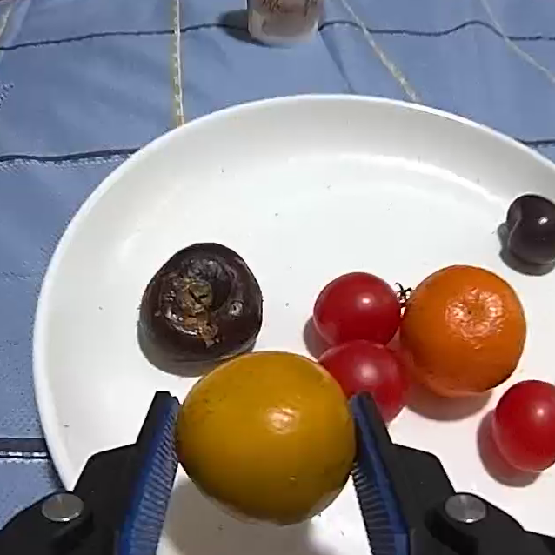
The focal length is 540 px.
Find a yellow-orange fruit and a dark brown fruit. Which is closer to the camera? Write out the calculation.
Yellow-orange fruit: pixel (266, 438), depth: about 9.4 cm
Dark brown fruit: pixel (200, 306), depth: about 17.9 cm
Comparison: 9.4 < 17.9
Answer: yellow-orange fruit
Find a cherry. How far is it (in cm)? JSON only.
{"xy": [537, 229], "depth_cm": 21.3}
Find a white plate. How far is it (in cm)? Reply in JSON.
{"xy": [356, 156], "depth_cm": 25.7}
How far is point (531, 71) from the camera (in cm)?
38.5
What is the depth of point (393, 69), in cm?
36.4
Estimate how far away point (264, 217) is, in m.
0.236
